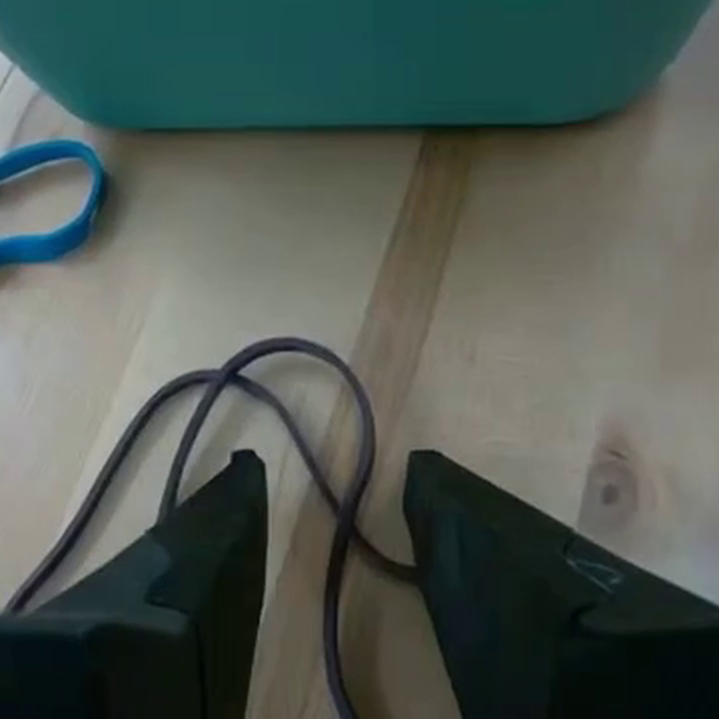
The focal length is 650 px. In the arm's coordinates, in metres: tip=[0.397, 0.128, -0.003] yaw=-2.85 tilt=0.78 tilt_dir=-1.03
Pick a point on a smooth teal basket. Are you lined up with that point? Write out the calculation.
Smooth teal basket: at (148, 62)
Spot straight below the gripper: (344, 484)
Gap right in the image: about -0.027 m
Gap up in the image: about 0.072 m
Image right, in the arm's axes = (cos(yaw), sin(yaw)) = (cos(-2.85), sin(-2.85)) = (-0.958, -0.287)
Image up, in the arm's axes = (-sin(yaw), cos(yaw)) = (0.287, -0.958)
Move = gap right * image right + gap up * image up = -0.027 * (-0.958, -0.287) + 0.072 * (0.287, -0.958) = (0.047, -0.061) m
New position = tip + move = (0.397, 0.128) + (0.047, -0.061) = (0.444, 0.067) m
Distance to move = sqrt(0.047^2 + (-0.061)^2) = 0.077 m
Lined up (within 0.02 m)? 0.077 >= 0.02, so no
